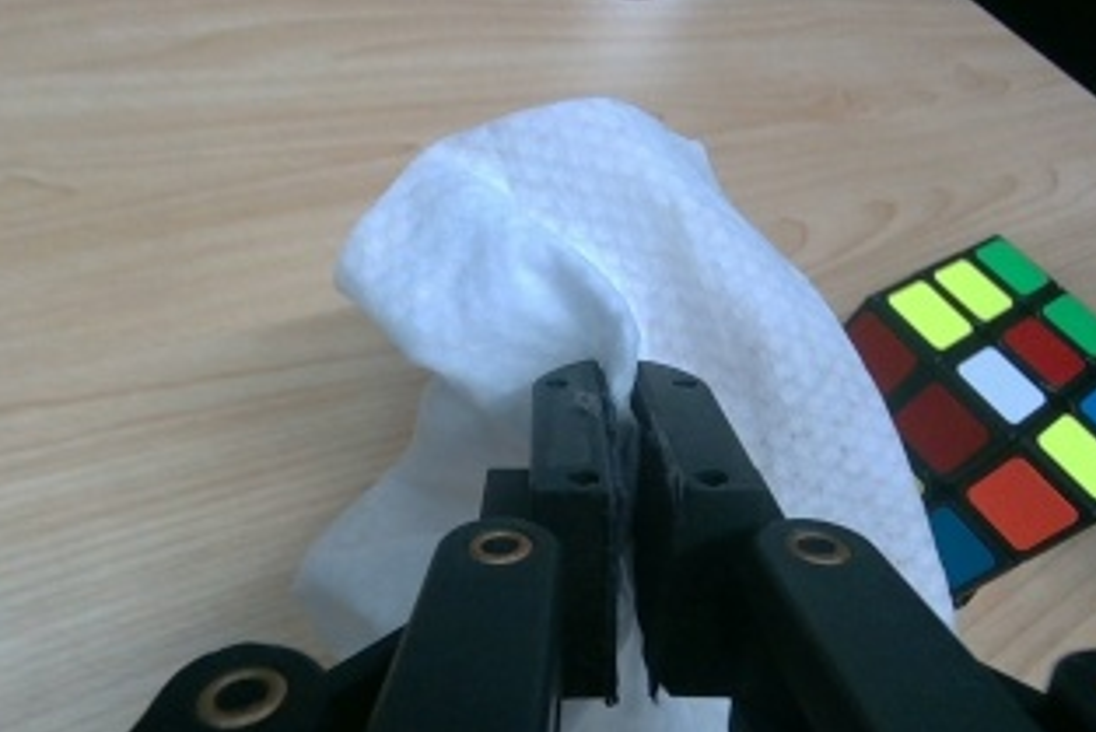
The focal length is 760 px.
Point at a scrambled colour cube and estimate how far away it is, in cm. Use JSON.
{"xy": [1031, 404], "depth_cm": 14.2}
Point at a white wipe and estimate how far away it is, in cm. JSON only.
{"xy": [590, 211], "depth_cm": 11.7}
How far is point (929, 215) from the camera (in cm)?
28.5
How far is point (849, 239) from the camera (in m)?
0.260
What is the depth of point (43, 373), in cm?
15.5
